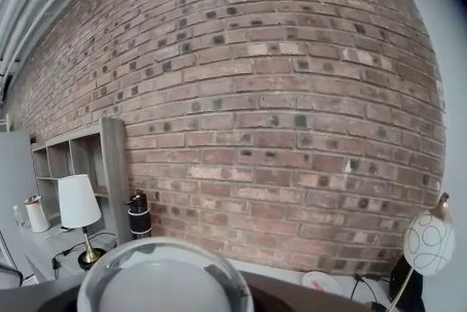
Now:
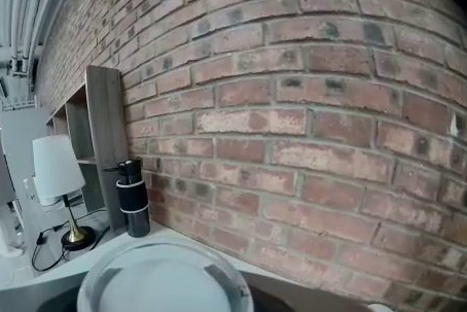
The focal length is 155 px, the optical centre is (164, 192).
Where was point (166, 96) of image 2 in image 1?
[165, 150]
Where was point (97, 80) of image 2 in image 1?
[108, 129]
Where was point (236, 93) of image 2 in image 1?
[213, 156]
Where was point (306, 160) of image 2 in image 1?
[252, 194]
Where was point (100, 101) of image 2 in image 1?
[111, 146]
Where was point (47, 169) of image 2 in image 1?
[75, 204]
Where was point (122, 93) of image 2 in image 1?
[125, 139]
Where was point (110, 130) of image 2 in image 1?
[117, 169]
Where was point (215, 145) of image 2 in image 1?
[199, 186]
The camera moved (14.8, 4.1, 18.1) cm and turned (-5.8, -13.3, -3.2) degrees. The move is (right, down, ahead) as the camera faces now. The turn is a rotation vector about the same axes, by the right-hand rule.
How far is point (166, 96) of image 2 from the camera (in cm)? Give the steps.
In image 1: (165, 150)
Lens distortion: too large to triangulate
Depth by eye ≈ 38.8 cm
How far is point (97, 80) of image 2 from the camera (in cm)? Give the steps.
In image 1: (108, 129)
Lens distortion: too large to triangulate
Depth by eye ≈ 42.6 cm
